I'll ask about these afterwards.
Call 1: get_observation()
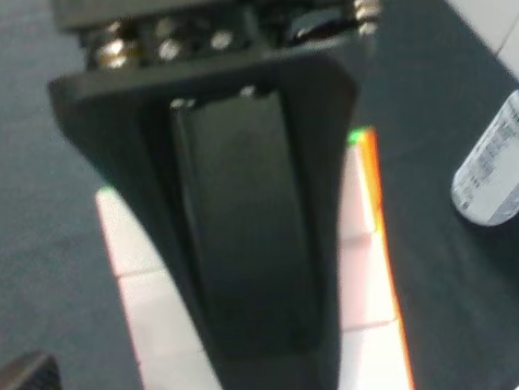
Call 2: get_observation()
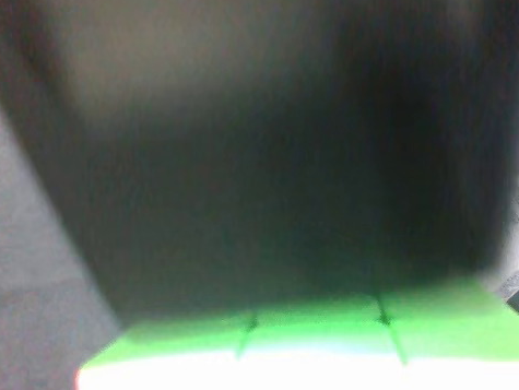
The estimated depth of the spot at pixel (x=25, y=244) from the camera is 364 mm.
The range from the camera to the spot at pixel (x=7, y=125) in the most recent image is 405 mm.
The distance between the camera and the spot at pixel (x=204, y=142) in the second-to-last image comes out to 119 mm.
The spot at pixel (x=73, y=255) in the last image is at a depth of 365 mm.
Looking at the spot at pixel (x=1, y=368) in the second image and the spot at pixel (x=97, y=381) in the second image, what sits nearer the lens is the spot at pixel (x=97, y=381) in the second image.
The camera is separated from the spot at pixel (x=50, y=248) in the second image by 365 mm.
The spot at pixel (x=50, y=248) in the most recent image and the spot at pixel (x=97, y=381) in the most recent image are 306 mm apart.
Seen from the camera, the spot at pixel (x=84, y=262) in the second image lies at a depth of 364 mm.
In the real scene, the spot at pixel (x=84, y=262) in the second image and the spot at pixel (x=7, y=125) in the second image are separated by 103 mm, point to point.
